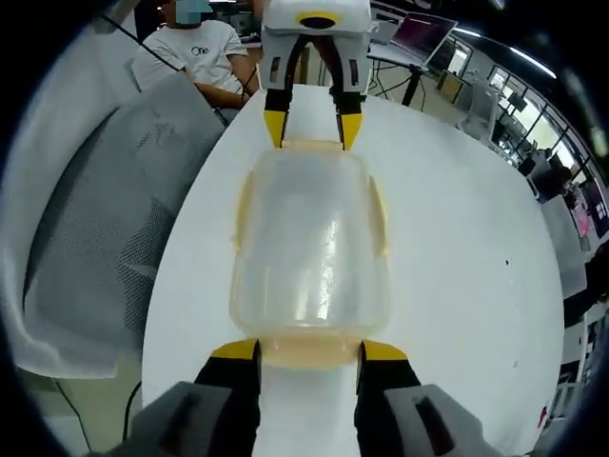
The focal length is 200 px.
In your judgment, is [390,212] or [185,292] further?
[390,212]

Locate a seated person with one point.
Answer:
(205, 58)

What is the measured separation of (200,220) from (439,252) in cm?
33.5

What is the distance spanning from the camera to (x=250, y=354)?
0.087 metres

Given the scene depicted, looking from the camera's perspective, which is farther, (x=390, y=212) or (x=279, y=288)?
(x=390, y=212)

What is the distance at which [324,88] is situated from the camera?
451mm

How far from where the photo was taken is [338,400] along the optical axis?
0.161m

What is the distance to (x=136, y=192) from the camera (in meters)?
0.207

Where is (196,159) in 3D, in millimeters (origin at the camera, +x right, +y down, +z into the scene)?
(-195, -150, 299)

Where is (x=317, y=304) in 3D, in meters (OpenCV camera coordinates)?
(0.010, 0.053, 0.169)

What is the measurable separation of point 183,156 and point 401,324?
1.334 ft

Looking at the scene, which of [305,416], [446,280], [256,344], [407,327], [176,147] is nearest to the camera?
[256,344]

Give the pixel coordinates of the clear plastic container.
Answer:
[308,238]

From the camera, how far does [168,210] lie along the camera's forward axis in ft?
0.865

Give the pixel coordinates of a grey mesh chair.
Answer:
(105, 220)

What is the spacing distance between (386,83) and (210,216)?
2.822 meters

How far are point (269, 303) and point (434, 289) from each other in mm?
206

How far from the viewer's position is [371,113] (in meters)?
0.398

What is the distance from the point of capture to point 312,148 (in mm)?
198

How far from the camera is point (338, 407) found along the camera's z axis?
15.7 cm
